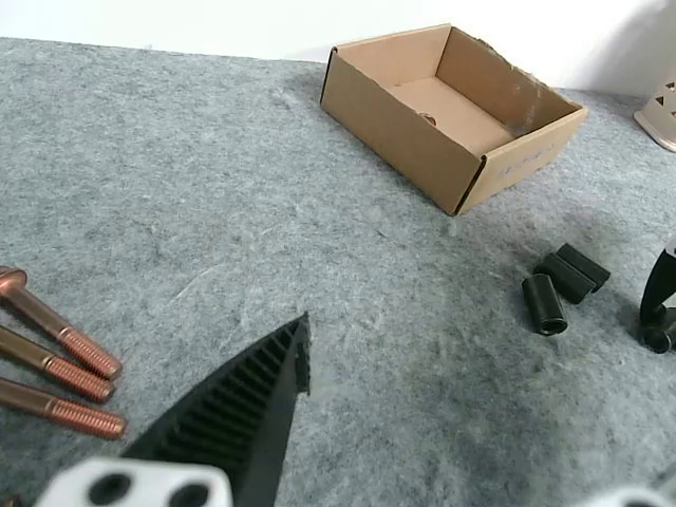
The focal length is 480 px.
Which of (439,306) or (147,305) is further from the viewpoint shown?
(439,306)

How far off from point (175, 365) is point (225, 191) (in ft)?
0.41

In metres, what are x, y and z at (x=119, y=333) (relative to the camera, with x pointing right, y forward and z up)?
(-0.103, 0.225, -0.038)

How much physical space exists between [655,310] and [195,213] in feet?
0.94

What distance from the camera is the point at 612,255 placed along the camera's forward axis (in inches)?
13.95

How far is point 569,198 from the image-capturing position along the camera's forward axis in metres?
0.39

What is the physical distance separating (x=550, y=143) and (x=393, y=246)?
0.17m

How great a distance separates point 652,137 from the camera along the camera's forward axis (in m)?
0.51

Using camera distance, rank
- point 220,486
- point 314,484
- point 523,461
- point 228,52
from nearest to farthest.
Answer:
point 220,486, point 314,484, point 523,461, point 228,52

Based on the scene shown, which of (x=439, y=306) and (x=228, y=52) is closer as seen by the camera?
(x=439, y=306)

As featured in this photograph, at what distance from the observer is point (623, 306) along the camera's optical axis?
318 millimetres

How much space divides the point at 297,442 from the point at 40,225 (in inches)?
7.06

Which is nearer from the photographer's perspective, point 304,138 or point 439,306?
point 439,306

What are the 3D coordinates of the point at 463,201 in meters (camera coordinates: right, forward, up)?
(0.086, 0.331, 0.035)

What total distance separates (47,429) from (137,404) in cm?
3.4

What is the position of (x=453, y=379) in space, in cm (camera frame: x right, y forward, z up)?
(6.0, 25.0, -6.7)

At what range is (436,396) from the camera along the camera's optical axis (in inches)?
9.47

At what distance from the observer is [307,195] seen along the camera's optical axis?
323mm

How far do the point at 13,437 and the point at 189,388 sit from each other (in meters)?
0.07

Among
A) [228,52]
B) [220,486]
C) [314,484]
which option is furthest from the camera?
[228,52]

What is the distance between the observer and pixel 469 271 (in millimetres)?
308

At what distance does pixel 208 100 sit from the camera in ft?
1.22

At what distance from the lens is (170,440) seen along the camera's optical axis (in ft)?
0.28
